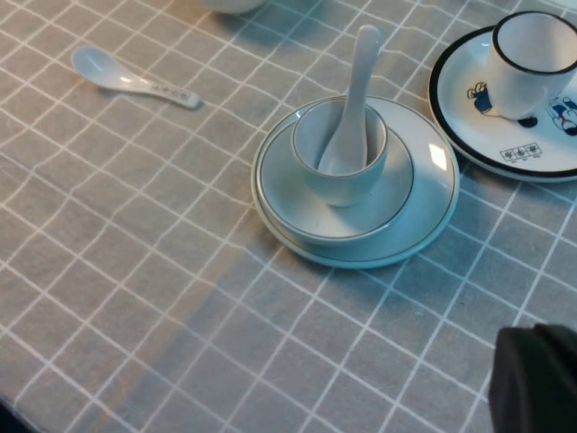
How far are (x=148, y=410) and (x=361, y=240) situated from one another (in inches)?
8.01

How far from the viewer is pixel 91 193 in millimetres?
519

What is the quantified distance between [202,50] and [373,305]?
1.113 ft

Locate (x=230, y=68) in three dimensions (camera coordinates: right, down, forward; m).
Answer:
(-0.060, -0.156, 0.585)

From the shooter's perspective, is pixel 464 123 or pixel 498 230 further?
pixel 464 123

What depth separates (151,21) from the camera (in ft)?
2.069

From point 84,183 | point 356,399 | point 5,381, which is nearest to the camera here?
point 356,399

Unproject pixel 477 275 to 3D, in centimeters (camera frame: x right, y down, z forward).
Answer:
(15.7, 4.9, 44.3)

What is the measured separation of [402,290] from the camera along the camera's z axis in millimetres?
442

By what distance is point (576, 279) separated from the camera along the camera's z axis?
1.421 feet

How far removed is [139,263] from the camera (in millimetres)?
477

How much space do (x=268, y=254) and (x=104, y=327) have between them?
0.143 m

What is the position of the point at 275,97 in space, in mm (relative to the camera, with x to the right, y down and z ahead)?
(-13, -121, 559)

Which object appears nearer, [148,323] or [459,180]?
[148,323]

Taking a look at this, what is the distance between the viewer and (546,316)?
0.420 metres

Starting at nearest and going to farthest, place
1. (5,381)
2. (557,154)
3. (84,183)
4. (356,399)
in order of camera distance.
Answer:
(356,399), (5,381), (557,154), (84,183)

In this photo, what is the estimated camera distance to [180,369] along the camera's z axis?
427 millimetres

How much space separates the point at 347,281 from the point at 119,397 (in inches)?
7.70

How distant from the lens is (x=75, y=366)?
437mm

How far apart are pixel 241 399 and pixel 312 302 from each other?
0.304 ft

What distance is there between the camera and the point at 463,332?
420mm

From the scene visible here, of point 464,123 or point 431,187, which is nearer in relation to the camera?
point 431,187
